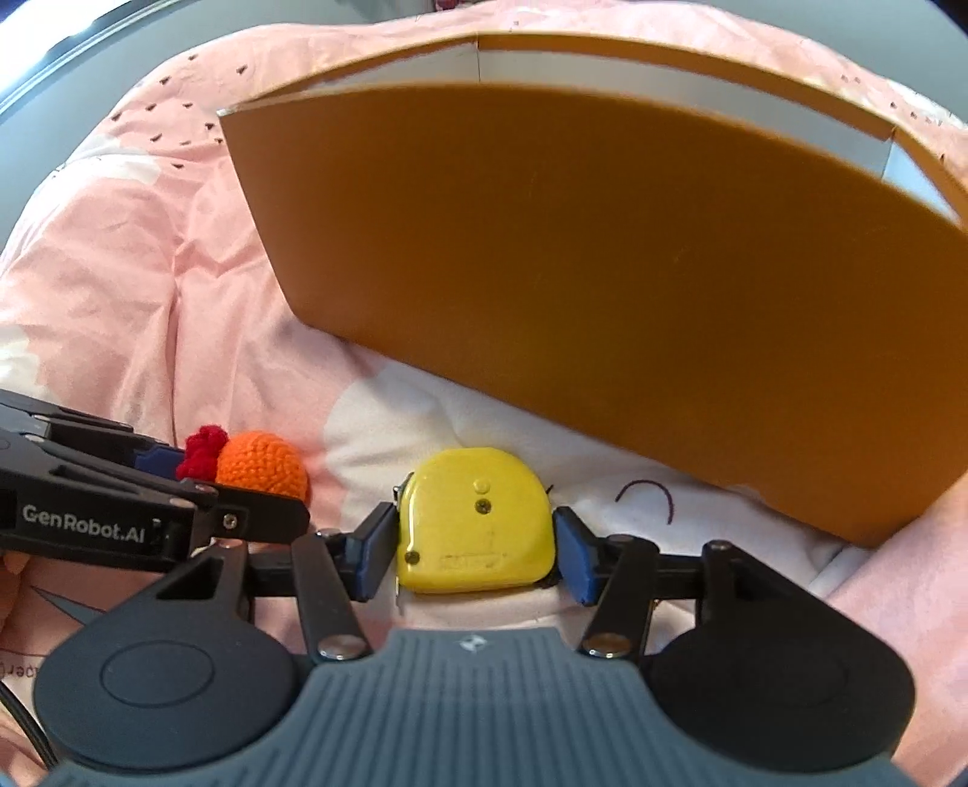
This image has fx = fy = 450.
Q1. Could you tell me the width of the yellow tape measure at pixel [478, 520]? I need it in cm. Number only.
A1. 4.5

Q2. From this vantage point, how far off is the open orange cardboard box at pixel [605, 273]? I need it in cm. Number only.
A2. 10.9

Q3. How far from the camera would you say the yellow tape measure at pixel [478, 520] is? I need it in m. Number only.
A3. 0.128

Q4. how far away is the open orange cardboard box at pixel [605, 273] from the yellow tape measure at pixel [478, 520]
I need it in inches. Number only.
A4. 3.0

